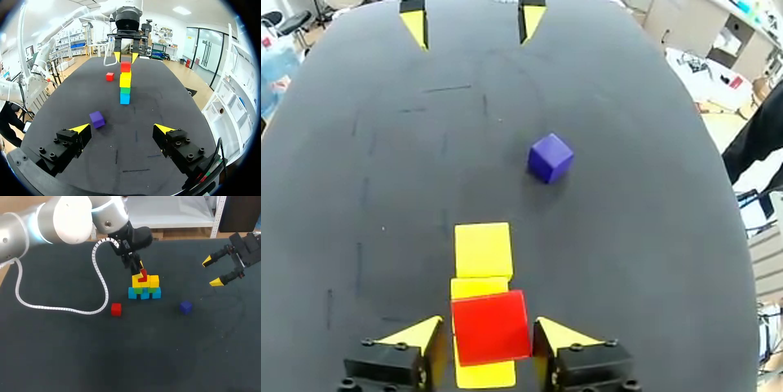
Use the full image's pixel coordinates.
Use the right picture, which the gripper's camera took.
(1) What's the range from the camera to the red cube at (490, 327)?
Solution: It's 0.104 meters away.
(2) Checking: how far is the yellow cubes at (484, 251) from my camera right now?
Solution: 0.145 meters.
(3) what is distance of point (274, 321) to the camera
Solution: I'd estimate 0.171 meters.
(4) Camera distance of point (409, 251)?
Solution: Somewhere near 0.228 meters.
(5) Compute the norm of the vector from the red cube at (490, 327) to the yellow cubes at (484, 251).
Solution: That's roughly 0.048 meters.
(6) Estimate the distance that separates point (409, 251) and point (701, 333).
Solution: 0.313 meters or so.
